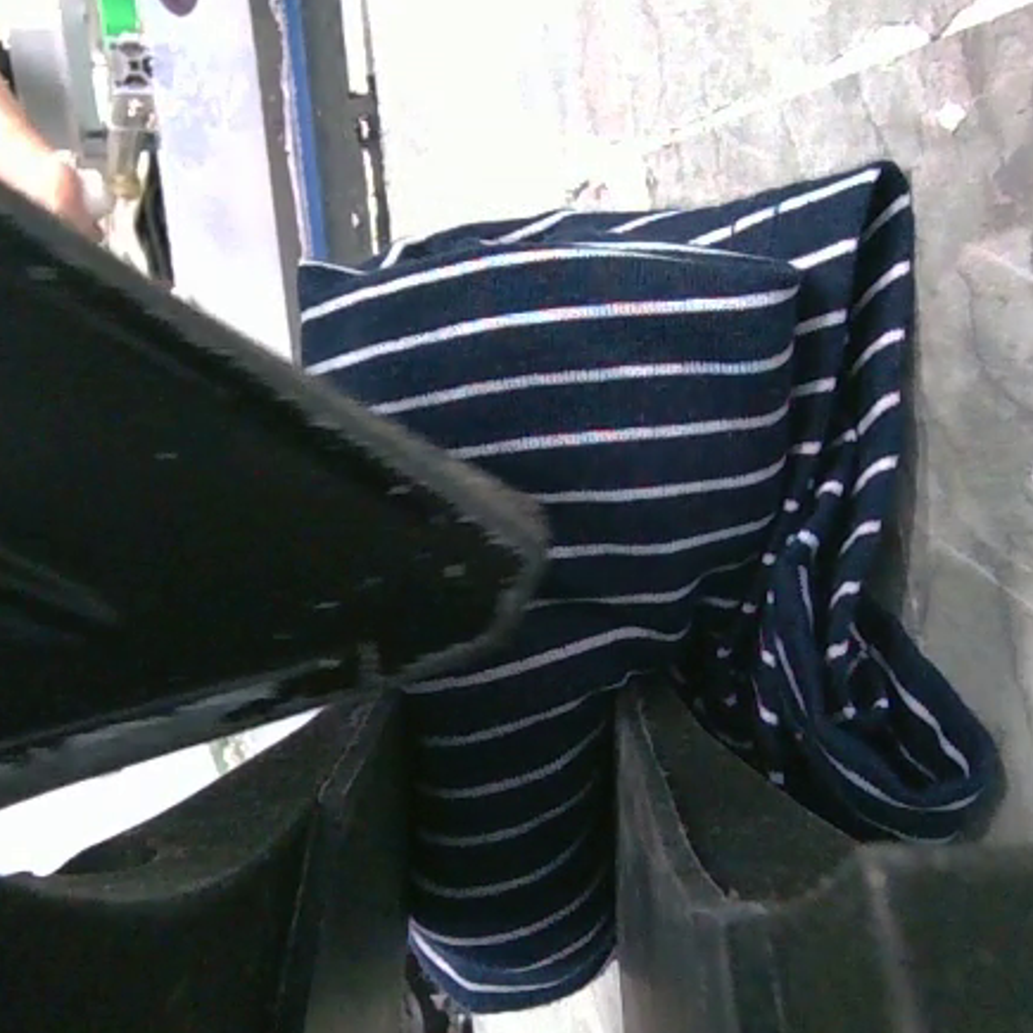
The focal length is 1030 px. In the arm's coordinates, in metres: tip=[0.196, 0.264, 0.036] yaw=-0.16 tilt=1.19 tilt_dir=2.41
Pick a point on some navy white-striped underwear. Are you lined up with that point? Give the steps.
Navy white-striped underwear: pixel (647, 357)
Spot straight below the gripper: (689, 634)
Offset right in the image ≈ 0.033 m (as if seen from straight overhead; perspective puts the point's pixel left of the landing spot)
Offset up in the image ≈ 0.050 m
Image right, in the arm's axes = (cos(yaw), sin(yaw)) = (cos(-0.16), sin(-0.16)) = (0.987, -0.159)
Image up, in the arm's axes = (-sin(yaw), cos(yaw)) = (0.159, 0.987)
Move = offset right * image right + offset up * image up = 0.033 * (0.987, -0.159) + 0.050 * (0.159, 0.987) = (0.041, 0.044) m
New position = tip + move = (0.196, 0.264) + (0.041, 0.044) = (0.237, 0.308) m
Distance to move = sqrt(0.041^2 + 0.044^2) = 0.060 m
Lined up (within 0.02 m)? 0.060 >= 0.02, so no
